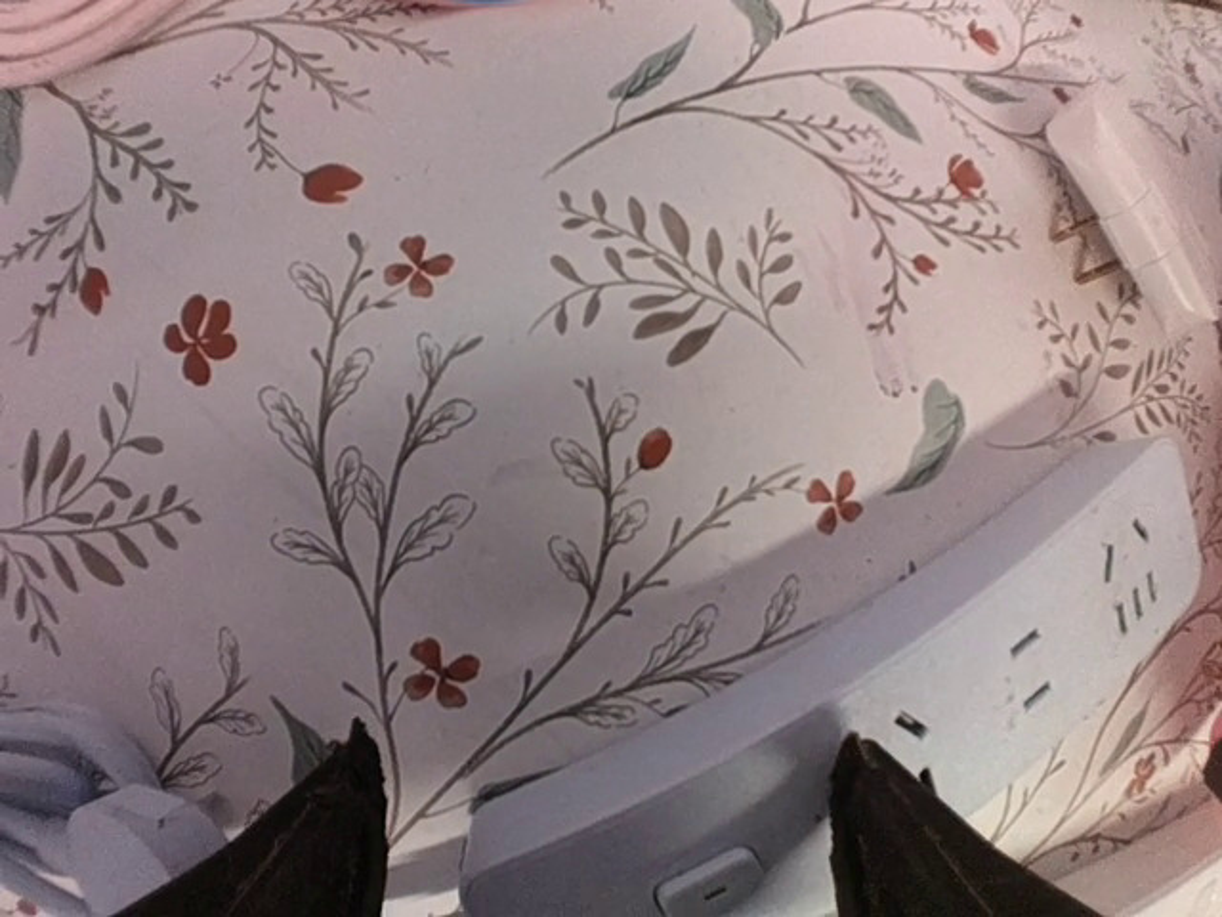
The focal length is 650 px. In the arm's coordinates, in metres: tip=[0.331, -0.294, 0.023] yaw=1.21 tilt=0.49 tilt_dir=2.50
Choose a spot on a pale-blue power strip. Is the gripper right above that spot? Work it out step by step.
Pale-blue power strip: pixel (860, 688)
Going straight down, the gripper lands at: (606, 775)
Error right in the picture: about 0.040 m
Error up in the picture: about 0.013 m
Picture right, in the arm's axes = (cos(yaw), sin(yaw)) = (cos(1.21), sin(1.21)) = (0.353, 0.936)
Picture up, in the arm's axes = (-sin(yaw), cos(yaw)) = (-0.936, 0.353)
Move = error right * picture right + error up * picture up = 0.040 * (0.353, 0.936) + 0.013 * (-0.936, 0.353) = (0.002, 0.042) m
Target = tip + move = (0.331, -0.294) + (0.002, 0.042) = (0.333, -0.252) m
Distance to move = sqrt(0.002^2 + 0.042^2) = 0.042 m
Lined up (within 0.02 m)? 0.042 >= 0.02, so no
